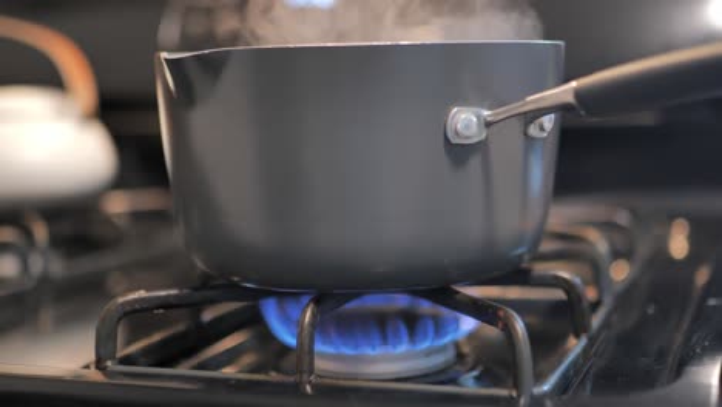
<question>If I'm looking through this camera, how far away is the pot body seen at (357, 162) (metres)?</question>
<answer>0.625 metres</answer>
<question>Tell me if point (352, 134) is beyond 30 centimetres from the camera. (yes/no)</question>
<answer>yes</answer>
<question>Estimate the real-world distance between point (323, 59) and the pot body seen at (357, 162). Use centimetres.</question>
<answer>4.8 centimetres</answer>
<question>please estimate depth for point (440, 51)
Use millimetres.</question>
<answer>618 millimetres</answer>
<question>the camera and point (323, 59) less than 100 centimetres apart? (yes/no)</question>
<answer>yes</answer>
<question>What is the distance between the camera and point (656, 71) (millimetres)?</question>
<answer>584 millimetres</answer>
